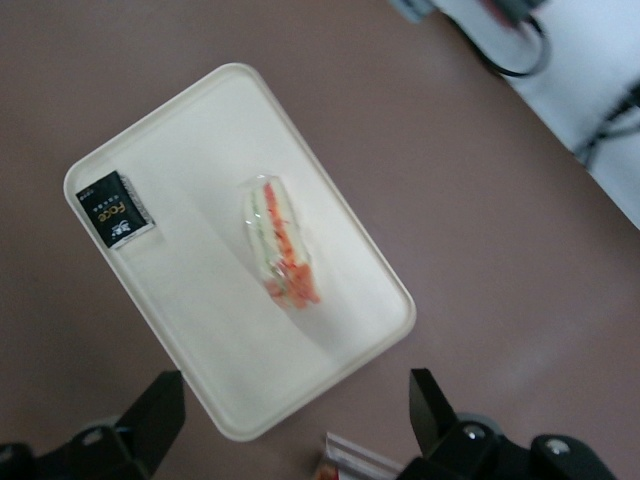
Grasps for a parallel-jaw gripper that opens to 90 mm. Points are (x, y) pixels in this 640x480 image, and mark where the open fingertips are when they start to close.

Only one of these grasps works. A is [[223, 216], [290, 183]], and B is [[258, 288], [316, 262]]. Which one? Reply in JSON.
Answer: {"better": "B", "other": "slips"}

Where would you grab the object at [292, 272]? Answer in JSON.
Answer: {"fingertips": [[248, 278], [323, 254]]}

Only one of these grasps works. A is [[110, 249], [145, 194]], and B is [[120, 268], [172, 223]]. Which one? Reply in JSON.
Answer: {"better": "A", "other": "misses"}

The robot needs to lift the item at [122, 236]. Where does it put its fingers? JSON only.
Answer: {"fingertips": [[100, 243], [152, 199]]}

